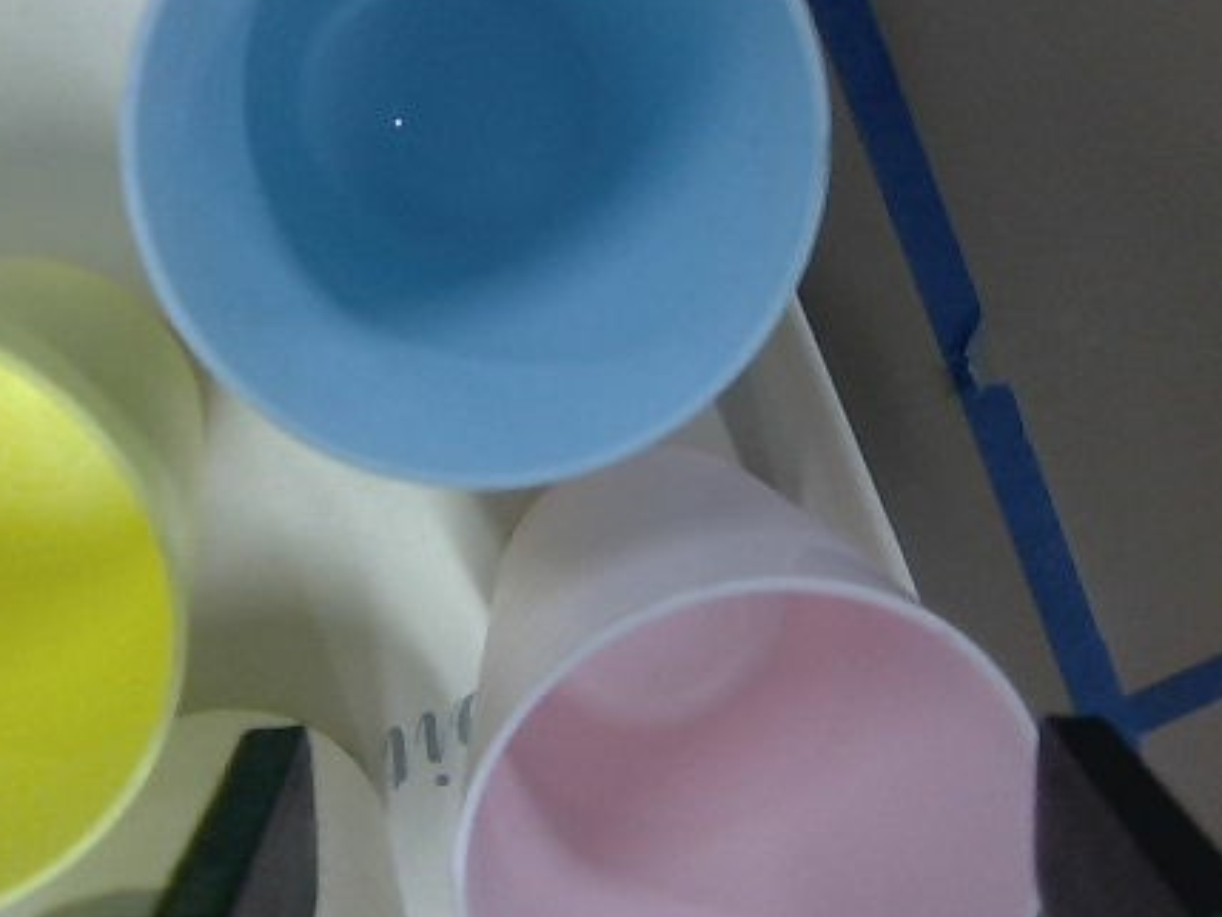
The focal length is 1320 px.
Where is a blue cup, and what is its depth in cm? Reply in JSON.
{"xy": [479, 106], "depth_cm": 21.6}
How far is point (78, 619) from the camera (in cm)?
20.0
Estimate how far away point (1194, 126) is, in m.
0.242
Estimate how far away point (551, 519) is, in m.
0.219
